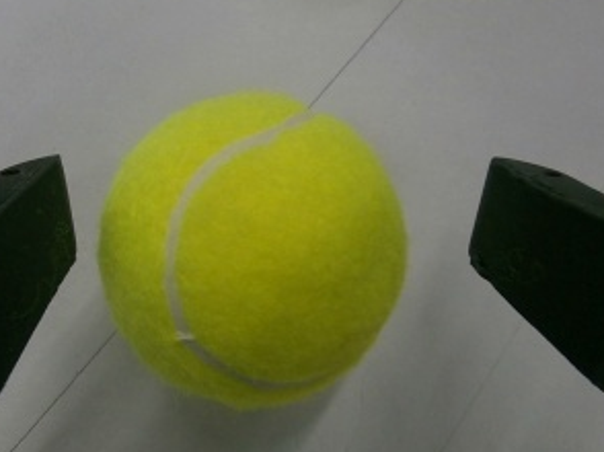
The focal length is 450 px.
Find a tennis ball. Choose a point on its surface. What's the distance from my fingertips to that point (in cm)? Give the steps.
Where the fingertips would meet: pixel (263, 196), depth ≈ 10.8 cm
Tennis ball: pixel (251, 229), depth ≈ 7.0 cm
Forward = object depth - fingertip depth = 7.0 - 10.8 = -3.8 cm
Right of the fingertips ≈ -0.4 cm
Down from the fingertips ≈ 0.7 cm
Total distance = √(forward² + right² + down²) = √((-3.8)² + (-0.4)² + 0.7²) = 3.9 cm
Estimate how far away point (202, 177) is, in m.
0.073
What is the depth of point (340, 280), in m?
0.073
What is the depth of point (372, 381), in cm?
12.6
